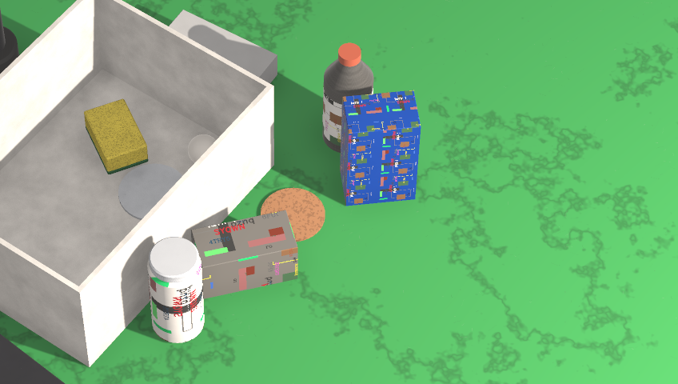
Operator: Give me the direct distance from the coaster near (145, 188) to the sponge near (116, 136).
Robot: 0.08 meters
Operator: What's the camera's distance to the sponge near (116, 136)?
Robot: 3.02 meters
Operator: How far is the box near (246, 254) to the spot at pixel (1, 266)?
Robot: 0.31 meters
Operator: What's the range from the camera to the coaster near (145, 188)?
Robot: 3.01 meters
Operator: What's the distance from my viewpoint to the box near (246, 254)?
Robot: 2.87 meters
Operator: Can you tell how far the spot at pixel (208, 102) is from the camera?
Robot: 3.02 meters
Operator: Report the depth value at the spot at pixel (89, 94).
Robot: 3.11 meters
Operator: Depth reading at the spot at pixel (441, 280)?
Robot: 2.94 meters
